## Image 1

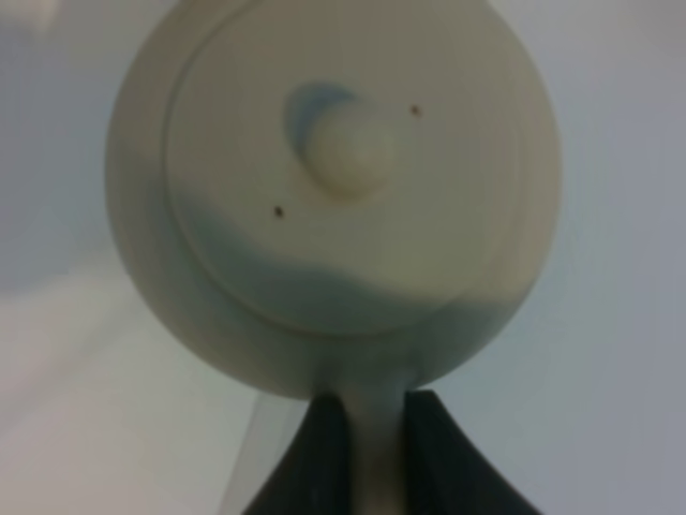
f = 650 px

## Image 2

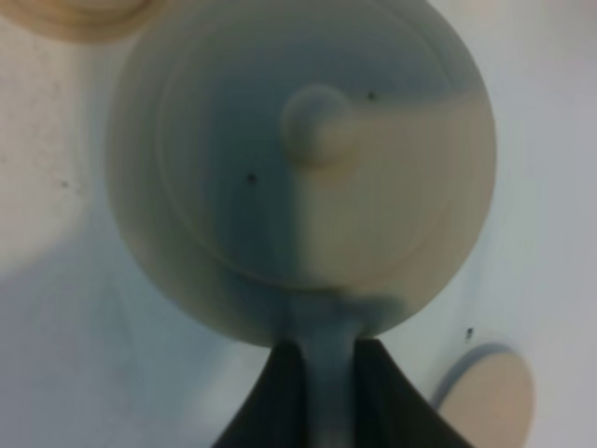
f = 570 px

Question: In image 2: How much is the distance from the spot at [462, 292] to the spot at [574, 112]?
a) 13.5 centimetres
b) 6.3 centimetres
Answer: a)

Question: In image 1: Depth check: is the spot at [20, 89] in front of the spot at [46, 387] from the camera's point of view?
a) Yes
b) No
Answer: a)

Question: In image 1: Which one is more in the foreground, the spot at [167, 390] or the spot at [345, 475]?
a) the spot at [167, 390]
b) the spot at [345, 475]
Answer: b)

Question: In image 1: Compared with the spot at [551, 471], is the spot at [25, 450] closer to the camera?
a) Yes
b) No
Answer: a)

